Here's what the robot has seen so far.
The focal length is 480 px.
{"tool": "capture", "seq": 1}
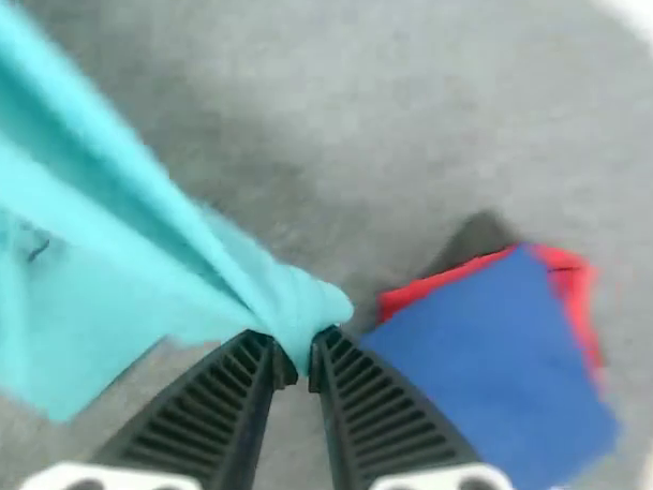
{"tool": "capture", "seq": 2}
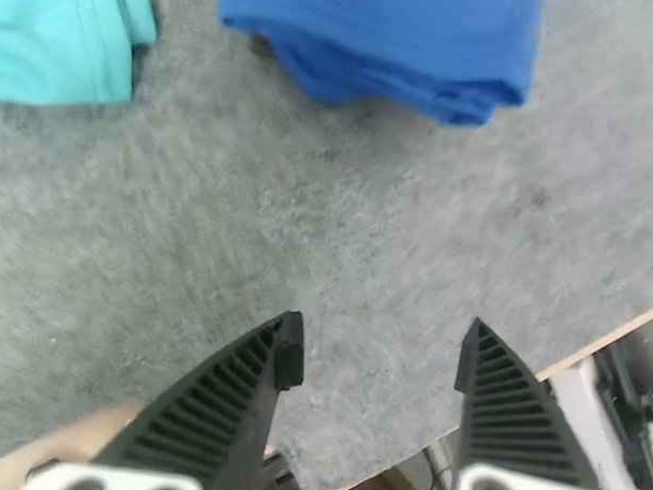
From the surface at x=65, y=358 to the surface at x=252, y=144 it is fourteen centimetres.
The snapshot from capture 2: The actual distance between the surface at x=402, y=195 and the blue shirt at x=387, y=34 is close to nine centimetres.
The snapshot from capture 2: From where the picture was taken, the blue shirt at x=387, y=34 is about twenty-one centimetres away.
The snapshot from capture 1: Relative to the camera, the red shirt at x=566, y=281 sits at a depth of thirty-three centimetres.
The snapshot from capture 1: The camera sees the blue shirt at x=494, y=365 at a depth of thirty centimetres.
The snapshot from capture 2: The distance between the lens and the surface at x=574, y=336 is thirty-one centimetres.
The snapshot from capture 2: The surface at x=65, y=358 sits twenty-three centimetres from the camera.
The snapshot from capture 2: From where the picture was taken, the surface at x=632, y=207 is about thirty-one centimetres away.
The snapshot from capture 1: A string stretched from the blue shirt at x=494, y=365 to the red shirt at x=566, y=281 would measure eight centimetres.
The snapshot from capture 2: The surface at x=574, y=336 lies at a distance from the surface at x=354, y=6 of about twenty-four centimetres.
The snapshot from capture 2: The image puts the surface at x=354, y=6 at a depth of twenty-one centimetres.
